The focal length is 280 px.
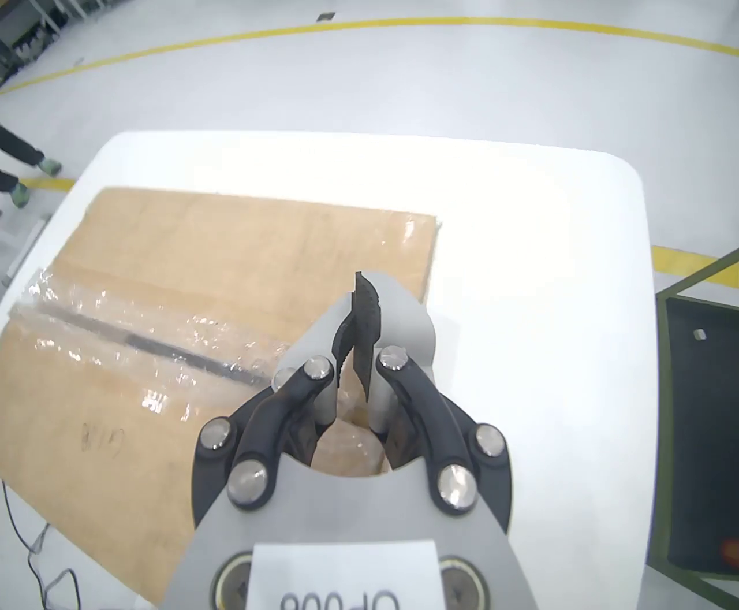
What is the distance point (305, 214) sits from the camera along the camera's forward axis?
0.623ft

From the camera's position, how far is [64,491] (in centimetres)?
15.6

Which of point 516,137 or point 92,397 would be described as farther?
point 516,137

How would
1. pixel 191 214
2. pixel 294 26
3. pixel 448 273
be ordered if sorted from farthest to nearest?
pixel 294 26
pixel 448 273
pixel 191 214

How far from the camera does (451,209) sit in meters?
0.357

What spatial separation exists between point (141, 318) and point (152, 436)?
0.079 metres

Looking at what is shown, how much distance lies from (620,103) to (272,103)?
1710mm

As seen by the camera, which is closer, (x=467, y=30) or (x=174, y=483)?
(x=174, y=483)

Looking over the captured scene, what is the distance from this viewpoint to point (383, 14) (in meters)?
1.635

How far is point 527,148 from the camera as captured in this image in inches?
14.40

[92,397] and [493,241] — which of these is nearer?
[92,397]

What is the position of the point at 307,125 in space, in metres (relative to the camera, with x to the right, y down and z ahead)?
(-0.247, -0.876, 1.383)

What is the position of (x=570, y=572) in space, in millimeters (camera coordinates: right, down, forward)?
(184, 233, 207)

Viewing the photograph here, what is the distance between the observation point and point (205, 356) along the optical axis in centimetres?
16.6

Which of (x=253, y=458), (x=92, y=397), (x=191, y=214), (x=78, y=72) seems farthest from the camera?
(x=78, y=72)

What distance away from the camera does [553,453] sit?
0.243 meters

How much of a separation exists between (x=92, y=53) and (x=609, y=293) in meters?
4.338

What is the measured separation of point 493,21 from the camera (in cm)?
142.8

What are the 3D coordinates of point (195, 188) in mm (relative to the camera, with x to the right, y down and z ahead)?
(-275, -187, 469)

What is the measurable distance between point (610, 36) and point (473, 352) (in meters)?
2.123

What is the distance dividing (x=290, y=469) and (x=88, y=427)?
195 millimetres

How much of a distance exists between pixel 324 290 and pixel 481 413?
0.213 m

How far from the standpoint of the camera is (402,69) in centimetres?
140.7
